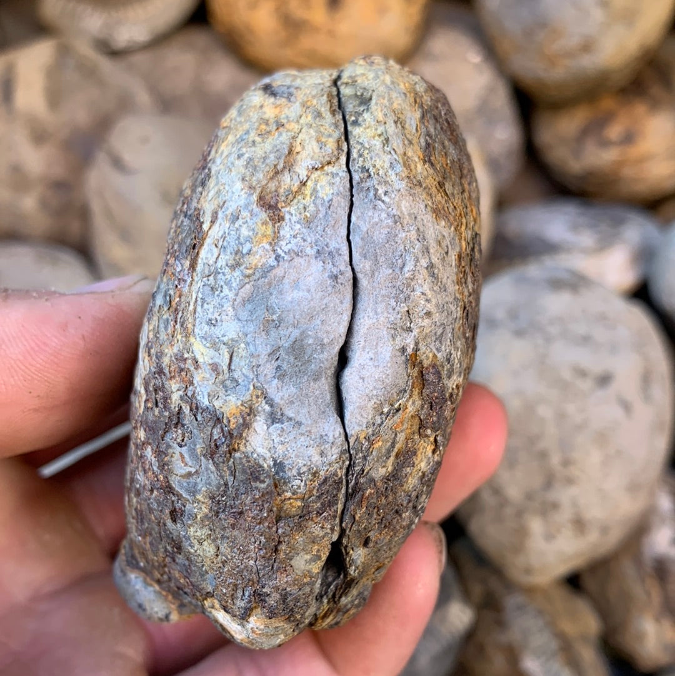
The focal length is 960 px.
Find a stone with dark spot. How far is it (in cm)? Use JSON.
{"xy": [302, 353], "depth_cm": 10.8}
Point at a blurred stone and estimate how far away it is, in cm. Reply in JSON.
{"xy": [580, 239], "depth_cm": 23.1}
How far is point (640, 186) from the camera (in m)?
0.246
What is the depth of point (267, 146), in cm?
11.0
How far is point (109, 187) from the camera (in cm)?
20.3
